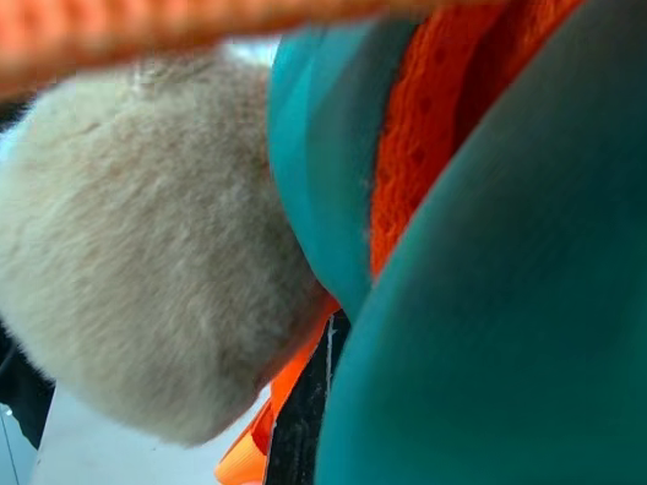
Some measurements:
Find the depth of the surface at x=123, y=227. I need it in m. From the lens, the surface at x=123, y=227 is about 0.074 metres away.
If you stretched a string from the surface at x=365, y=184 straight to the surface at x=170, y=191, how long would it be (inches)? The actual distance between the surface at x=365, y=184 and the surface at x=170, y=191 is close to 1.3 inches.
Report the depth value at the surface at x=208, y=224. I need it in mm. The depth of the surface at x=208, y=224 is 76 millimetres.
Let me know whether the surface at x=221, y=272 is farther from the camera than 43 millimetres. Yes
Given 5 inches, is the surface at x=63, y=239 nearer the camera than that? Yes
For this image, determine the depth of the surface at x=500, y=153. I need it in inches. From the viewpoint of this photo, the surface at x=500, y=153 is 1.8 inches away.
